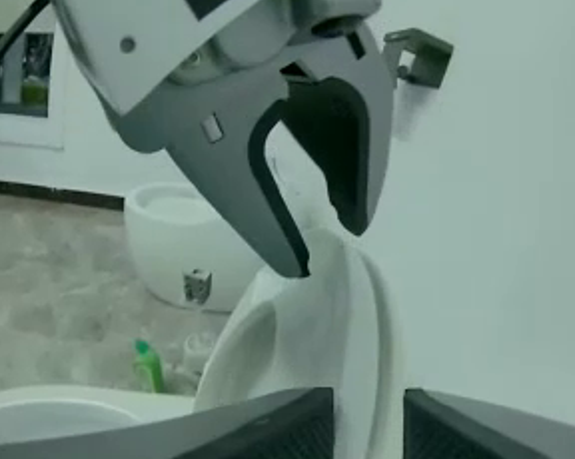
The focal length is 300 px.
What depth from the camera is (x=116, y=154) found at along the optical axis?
180.4 centimetres

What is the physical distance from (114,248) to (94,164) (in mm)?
619

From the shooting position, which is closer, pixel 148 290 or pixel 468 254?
pixel 468 254

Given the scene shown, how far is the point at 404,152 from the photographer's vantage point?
2.405 ft

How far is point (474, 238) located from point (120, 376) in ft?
3.64

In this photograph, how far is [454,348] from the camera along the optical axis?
445mm

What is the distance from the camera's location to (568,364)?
0.24 metres

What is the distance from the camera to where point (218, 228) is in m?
1.06

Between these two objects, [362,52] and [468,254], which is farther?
[468,254]

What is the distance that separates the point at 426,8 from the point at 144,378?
53.19 inches

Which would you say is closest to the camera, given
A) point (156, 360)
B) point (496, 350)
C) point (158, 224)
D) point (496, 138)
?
point (496, 350)

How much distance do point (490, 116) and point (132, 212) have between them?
114.7cm

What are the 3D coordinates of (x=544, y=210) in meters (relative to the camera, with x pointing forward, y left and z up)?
(0.320, -0.350, 0.030)

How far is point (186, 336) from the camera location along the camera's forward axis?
1148 millimetres

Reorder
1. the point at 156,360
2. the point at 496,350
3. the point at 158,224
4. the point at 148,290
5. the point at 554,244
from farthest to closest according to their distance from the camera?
the point at 148,290, the point at 158,224, the point at 156,360, the point at 496,350, the point at 554,244

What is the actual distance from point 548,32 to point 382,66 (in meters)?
0.47

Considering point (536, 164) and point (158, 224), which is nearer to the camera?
point (536, 164)

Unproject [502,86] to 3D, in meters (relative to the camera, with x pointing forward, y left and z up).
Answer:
(0.417, -0.364, 0.263)

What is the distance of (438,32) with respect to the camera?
636 mm

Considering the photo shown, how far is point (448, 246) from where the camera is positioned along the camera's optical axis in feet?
1.69

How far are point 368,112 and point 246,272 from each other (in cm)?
106.2

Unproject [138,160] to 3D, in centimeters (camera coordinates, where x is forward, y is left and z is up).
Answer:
(183.8, 91.6, 41.3)

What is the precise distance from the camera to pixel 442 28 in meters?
0.62
